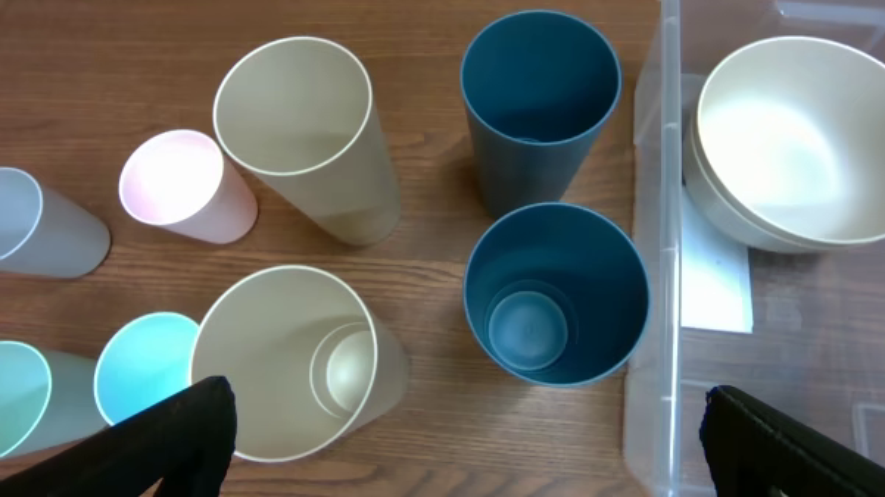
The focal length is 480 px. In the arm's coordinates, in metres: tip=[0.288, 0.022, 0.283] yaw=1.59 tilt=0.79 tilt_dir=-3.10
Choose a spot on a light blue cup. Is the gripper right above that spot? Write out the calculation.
Light blue cup: at (142, 371)
Where the gripper would land: (479, 400)
Offset right in the picture ≈ -0.240 m
Offset up in the picture ≈ 0.017 m
Picture right, in the arm's axes = (cos(yaw), sin(yaw)) = (cos(1.59), sin(1.59)) = (-0.019, 1.000)
Picture up, in the arm's axes = (-sin(yaw), cos(yaw)) = (-1.000, -0.019)
Move = offset right × picture right + offset up × picture up = -0.240 × (-0.019, 1.000) + 0.017 × (-1.000, -0.019) = (-0.012, -0.240) m
New position = tip + move = (0.288, 0.022) + (-0.012, -0.240) = (0.276, -0.218) m
Distance to move = √((-0.012)² + (-0.240)²) = 0.240 m
Lined up (within 0.02 m)? 0.240 ≥ 0.02, so no
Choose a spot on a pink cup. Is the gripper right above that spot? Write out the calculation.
Pink cup: at (184, 193)
Where the gripper would land: (479, 400)
Offset right in the picture ≈ -0.227 m
Offset up in the picture ≈ 0.148 m
Picture right, in the arm's axes = (cos(yaw), sin(yaw)) = (cos(1.59), sin(1.59)) = (-0.019, 1.000)
Picture up, in the arm's axes = (-sin(yaw), cos(yaw)) = (-1.000, -0.019)
Move = offset right × picture right + offset up × picture up = -0.227 × (-0.019, 1.000) + 0.148 × (-1.000, -0.019) = (-0.144, -0.230) m
New position = tip + move = (0.288, 0.022) + (-0.144, -0.230) = (0.144, -0.208) m
Distance to move = √((-0.144)² + (-0.230)²) = 0.271 m
Lined up (within 0.02 m)? 0.271 ≥ 0.02, so no
